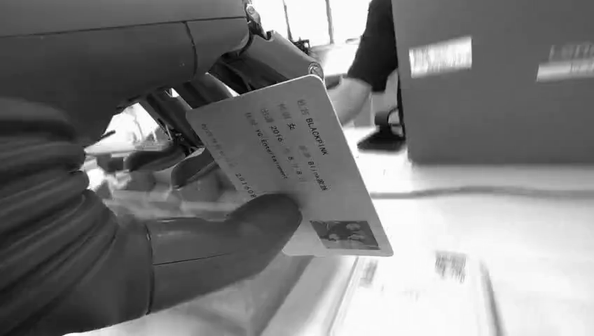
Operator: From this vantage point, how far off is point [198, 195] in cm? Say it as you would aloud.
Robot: thirty centimetres
